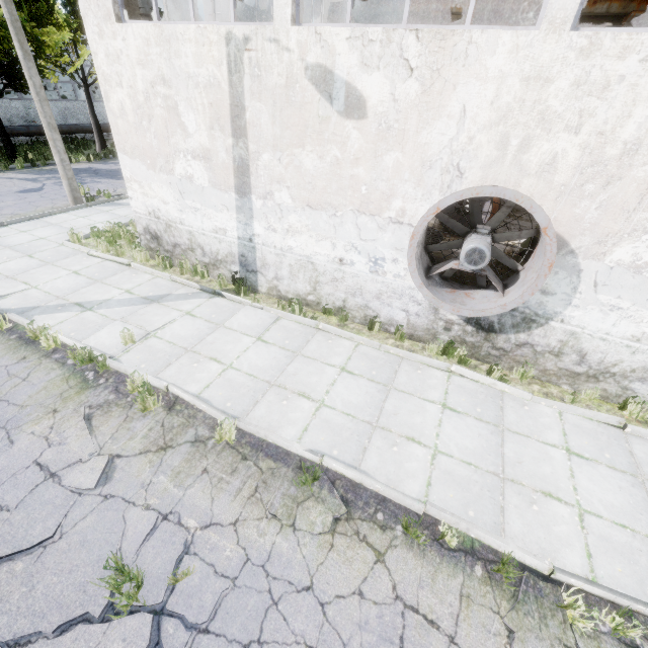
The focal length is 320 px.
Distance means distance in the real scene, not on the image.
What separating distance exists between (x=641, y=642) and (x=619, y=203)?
544 cm

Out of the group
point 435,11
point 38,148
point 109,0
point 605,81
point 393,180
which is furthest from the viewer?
point 38,148

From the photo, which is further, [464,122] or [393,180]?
[393,180]

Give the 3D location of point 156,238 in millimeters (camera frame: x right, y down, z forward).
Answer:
(-4849, -2476, 9375)

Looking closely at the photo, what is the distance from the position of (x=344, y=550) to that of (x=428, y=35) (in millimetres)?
7142

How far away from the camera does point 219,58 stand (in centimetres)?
616

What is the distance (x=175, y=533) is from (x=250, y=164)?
22.0ft

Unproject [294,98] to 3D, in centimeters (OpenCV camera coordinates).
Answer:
(-55, -414, 596)

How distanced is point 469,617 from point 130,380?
19.7 feet

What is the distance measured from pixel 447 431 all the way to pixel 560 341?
9.55 ft

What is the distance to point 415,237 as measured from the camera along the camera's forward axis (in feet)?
18.4

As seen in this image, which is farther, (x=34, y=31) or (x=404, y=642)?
(x=34, y=31)

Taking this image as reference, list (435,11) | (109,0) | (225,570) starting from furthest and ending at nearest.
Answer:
(435,11)
(109,0)
(225,570)

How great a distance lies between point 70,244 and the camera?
10.1m

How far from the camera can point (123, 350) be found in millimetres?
6461

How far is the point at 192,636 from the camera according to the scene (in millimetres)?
3201

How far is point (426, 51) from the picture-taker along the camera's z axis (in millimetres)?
4863

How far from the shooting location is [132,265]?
935cm

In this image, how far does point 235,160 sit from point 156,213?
3.24 m

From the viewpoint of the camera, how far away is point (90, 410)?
17.3 feet

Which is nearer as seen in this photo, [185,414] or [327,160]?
[185,414]

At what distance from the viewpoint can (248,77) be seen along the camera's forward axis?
6.11m

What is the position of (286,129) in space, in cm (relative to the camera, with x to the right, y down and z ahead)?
(-74, -379, 630)
